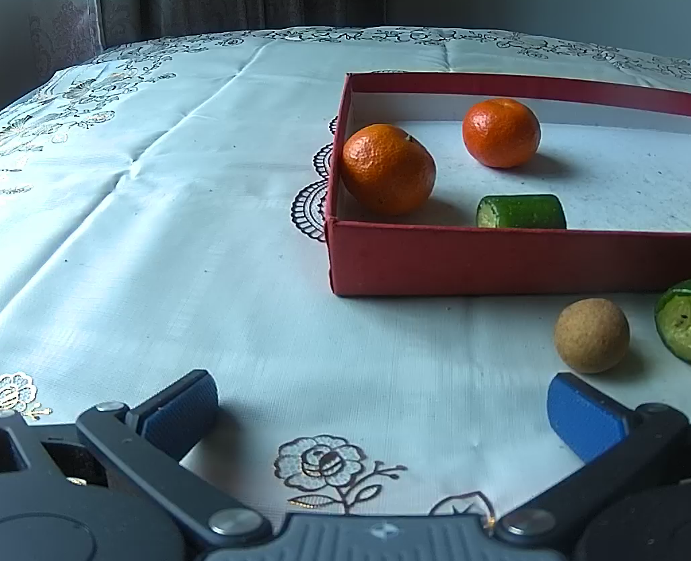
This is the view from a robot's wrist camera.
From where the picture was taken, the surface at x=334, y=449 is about 14.1 cm away.
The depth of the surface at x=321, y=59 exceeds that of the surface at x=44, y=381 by 30.6 cm.
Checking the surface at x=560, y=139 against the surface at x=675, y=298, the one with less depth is the surface at x=675, y=298.
